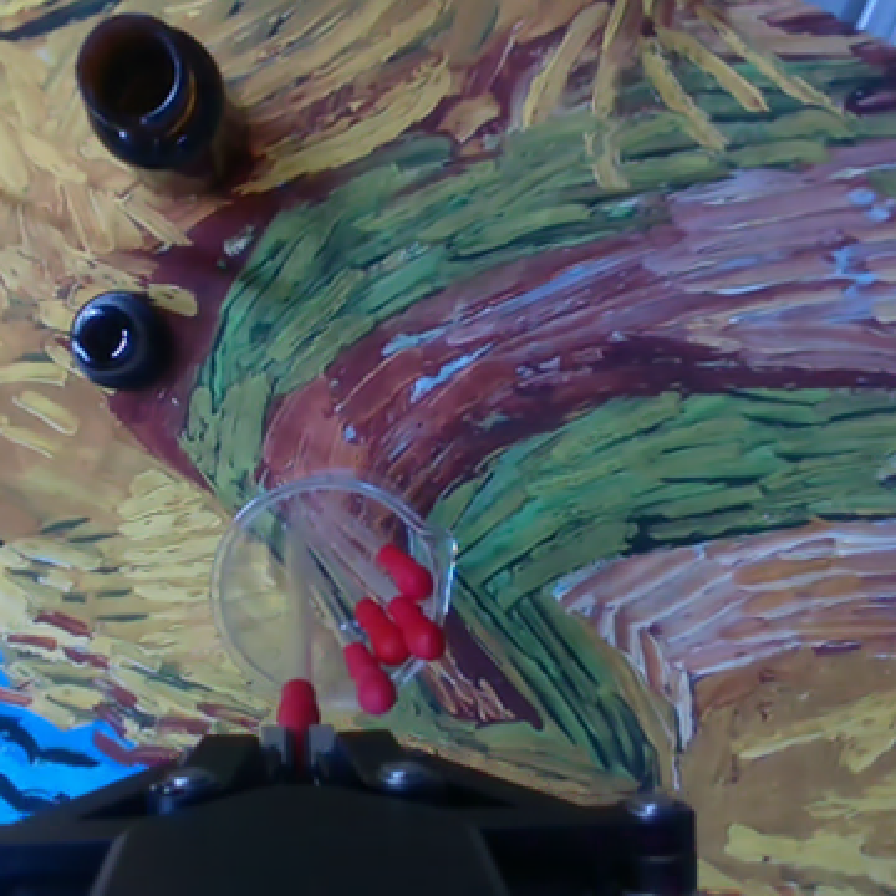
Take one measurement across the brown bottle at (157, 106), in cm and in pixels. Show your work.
True size ≈ 5.2 cm
Edge pixels: (97, 136), (220, 75)
Apparent size = √((220 − 97)² + (136 − 75)²) = 137 px
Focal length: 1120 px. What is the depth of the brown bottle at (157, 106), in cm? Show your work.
Distance from the camera = focal length × true size ÷ apparent size = 1120 × 5.2 ÷ 137 = 42.5 cm
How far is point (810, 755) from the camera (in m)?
0.497
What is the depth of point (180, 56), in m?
0.405
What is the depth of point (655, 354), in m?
0.495
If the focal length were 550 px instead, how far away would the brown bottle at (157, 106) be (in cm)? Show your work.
Distance from the camera = focal length × true size ÷ apparent size = 550 × 5.2 ÷ 137 = 20.9 cm
